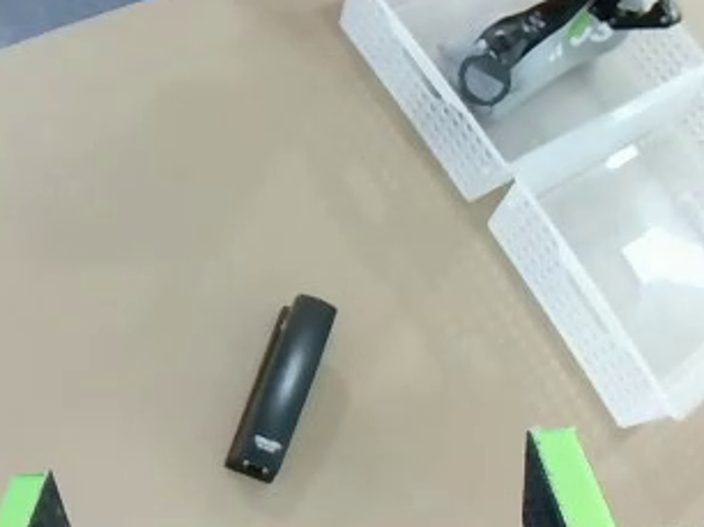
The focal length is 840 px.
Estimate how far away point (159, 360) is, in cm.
54.7
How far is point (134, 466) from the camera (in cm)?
51.3
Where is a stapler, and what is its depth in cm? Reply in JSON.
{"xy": [279, 387], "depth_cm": 51.0}
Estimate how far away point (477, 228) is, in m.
0.64
